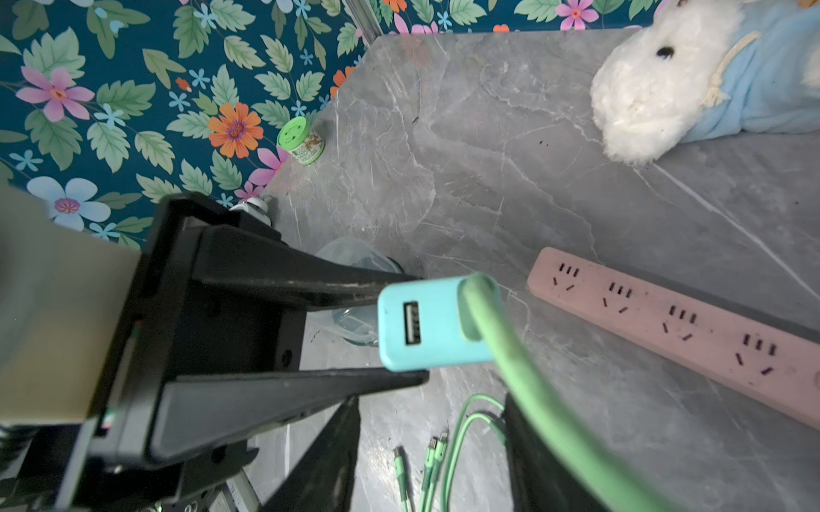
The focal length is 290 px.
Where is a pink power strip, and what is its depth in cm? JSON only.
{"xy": [756, 358], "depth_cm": 19.0}
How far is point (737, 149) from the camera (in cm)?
27.1
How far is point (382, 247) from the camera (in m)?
0.399
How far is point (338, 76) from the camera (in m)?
0.688
